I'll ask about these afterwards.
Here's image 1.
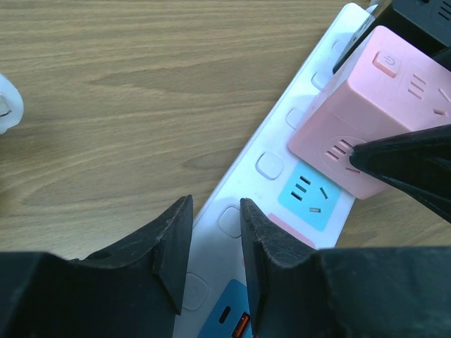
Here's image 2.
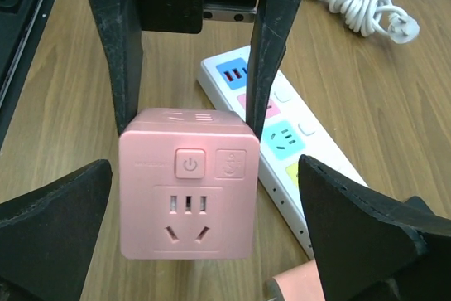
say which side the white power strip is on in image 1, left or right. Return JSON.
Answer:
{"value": "right"}
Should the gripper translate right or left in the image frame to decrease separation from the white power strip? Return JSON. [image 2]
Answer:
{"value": "right"}
